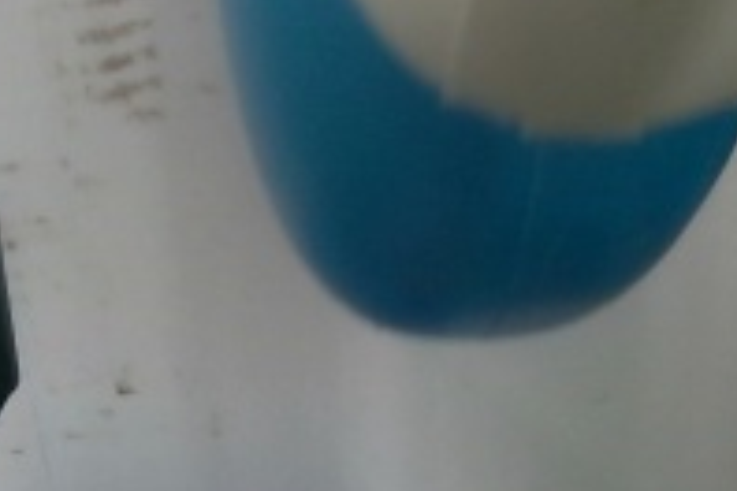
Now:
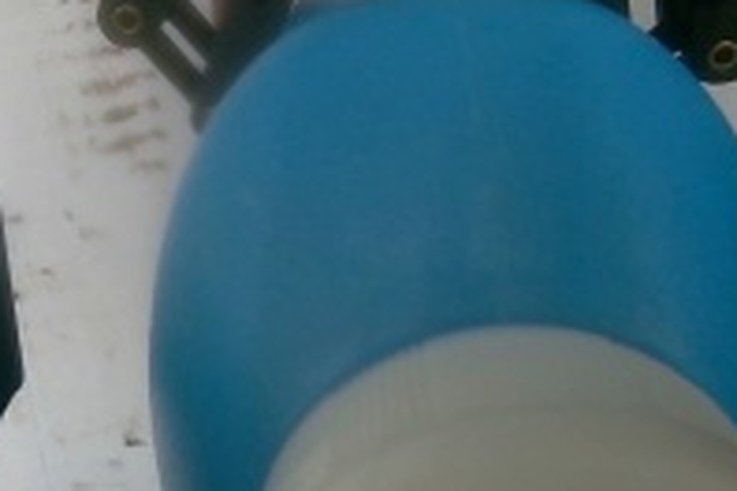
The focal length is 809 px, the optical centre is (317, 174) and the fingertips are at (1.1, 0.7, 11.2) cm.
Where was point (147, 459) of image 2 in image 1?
[139, 408]
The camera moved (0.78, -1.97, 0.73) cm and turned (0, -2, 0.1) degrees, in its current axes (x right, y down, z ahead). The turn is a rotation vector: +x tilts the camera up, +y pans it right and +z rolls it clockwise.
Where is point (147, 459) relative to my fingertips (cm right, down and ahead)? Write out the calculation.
Same point in image 1: (139, 408)
Lens distortion: small
Corrected for the turn = (139, 408) rotated by (0, 2, -0.1) degrees = (169, 407)
Parallax in y = 407 − 459 = -52 px
Pixels from centre = 407 − 174 = 233 px
Depth = (focal length × move down − pixels from centre × move ahead) ÷ parallax = (809 × (-1.97) − 233 × 0.73) ÷ (-52) = (-1593.73 − 170.09) ÷ (-52) = -1763.82 ÷ (-52) = 33.9 cm
Right of the camera = (x − centre x) × depth ÷ focal length = (147 − 317) × 33.9 ÷ 809 = -7.1 cm
Down from the camera = (y − centre y) × depth ÷ focal length = (459 − 174) × 33.9 ÷ 809 = 11.9 cm
Offset = (right, down, depth) − fingertips = (-7.1, 11.9, 33.9) − (1.1, 0.7, 11.2) = (-8.2, 11.2, 22.7) cm
If I closed now, would that point be between the fingertips? no
